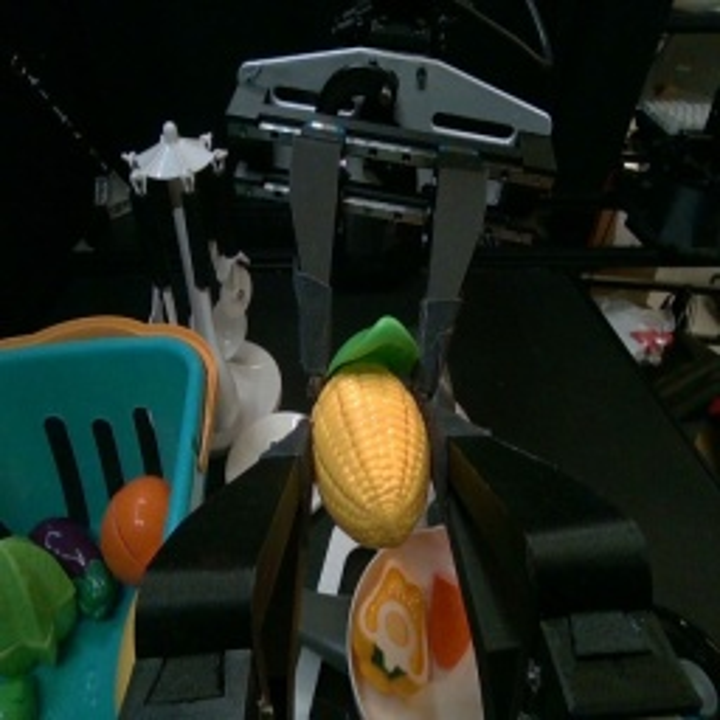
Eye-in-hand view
is the camera less than 40 cm away from the plate near [437, 690]
Answer:
Yes
Need depth of the point at [88, 696] from the camera. [centimetres]
Answer:
31.2 cm
Depth-wise, the point at [639, 327] or the point at [513, 307]: which comes first?
Answer:
The point at [513, 307]
Compute the depth of the point at [102, 572] in camera coordinates. [centimetres]
Answer:
33.7 cm
Please identify which of the point at [622, 397] and the point at [440, 696] is nearest the camera.
Answer:
The point at [440, 696]
What's the depth to the point at [383, 653]? [centimetres]
Answer:
25.3 cm
Roughly how far is the point at [88, 696] from the point at [513, 307] in the actual scene? [centimetres]
Answer:
58.1 cm
